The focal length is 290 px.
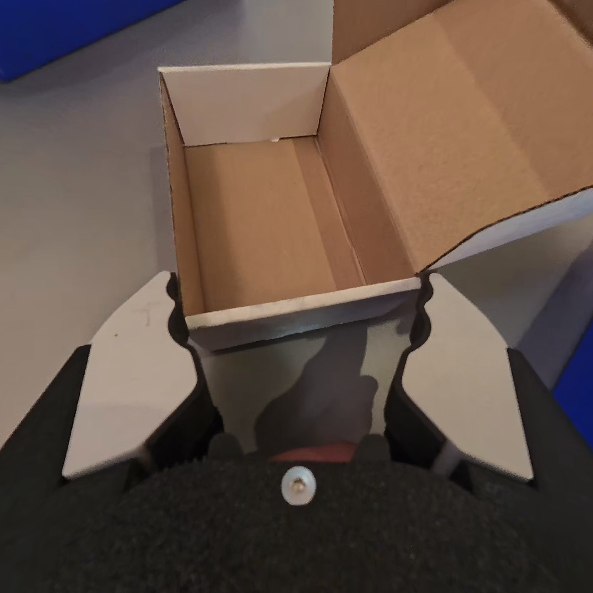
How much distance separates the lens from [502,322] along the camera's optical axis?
18.4 centimetres

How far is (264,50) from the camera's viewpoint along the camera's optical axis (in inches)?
10.25

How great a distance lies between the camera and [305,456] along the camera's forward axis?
0.144 meters

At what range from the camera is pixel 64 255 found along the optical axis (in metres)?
0.170

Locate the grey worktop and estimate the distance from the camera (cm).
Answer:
(54, 187), 18.5 cm

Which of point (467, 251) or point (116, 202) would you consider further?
point (116, 202)

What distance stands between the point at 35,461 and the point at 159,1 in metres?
0.367

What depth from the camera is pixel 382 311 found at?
0.539ft

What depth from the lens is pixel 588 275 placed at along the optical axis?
20.5 centimetres

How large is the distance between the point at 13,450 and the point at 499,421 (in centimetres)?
10.2

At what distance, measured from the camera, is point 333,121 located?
186mm

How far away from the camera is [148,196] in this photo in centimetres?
19.1

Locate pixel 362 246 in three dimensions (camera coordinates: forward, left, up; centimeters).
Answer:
(17.4, -4.2, 3.1)

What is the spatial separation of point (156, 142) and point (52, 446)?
0.697 feet

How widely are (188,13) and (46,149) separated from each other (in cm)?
19.6

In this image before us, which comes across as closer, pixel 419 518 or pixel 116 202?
pixel 419 518

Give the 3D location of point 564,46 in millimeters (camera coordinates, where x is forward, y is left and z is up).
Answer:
(121, -120, 111)
